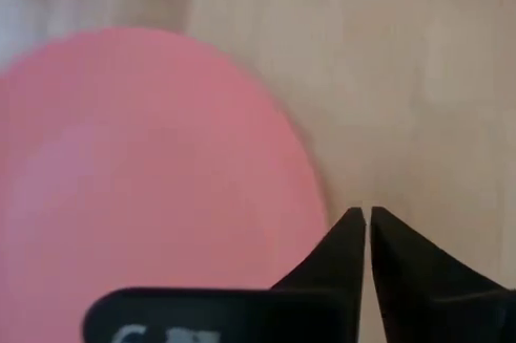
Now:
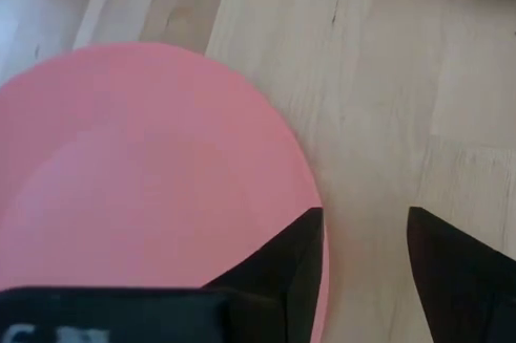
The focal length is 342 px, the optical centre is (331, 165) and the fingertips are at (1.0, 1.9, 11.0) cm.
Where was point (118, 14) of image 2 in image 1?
out of view
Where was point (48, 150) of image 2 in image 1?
[38, 145]
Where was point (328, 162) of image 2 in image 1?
[319, 134]
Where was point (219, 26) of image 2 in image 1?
[197, 2]
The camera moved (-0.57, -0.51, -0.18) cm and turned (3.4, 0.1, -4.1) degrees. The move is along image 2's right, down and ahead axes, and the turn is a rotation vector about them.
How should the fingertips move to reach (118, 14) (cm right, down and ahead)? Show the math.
Match in image 1: out of view, so can't triangulate
Depth by eye ≈ 22.6 cm
Right of the camera ≈ -14.3 cm
Down from the camera ≈ -10.2 cm
From the fingertips = (right, down, depth) - fingertips = (-14.3, -10.2, 22.6) - (1.0, 1.9, 11.0) = (-15.3, -12.1, 11.6) cm
Between the fingers? no
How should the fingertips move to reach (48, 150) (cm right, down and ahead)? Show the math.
Match in image 1: (38, 145)
Lens distortion: small
Corrected for the turn = (38, 145) rotated by (-3.4, -0.1, 4.1) degrees = (39, 144)
Parallax in x = 39 - 48 = -9 px, too small to triangulate
Depth by eye ≈ 21.0 cm
Right of the camera ≈ -17.7 cm
Down from the camera ≈ -1.0 cm
From the fingertips = (right, down, depth) - fingertips = (-17.7, -1.0, 21.0) - (1.0, 1.9, 11.0) = (-18.7, -2.9, 10.0) cm
Between the fingers? no
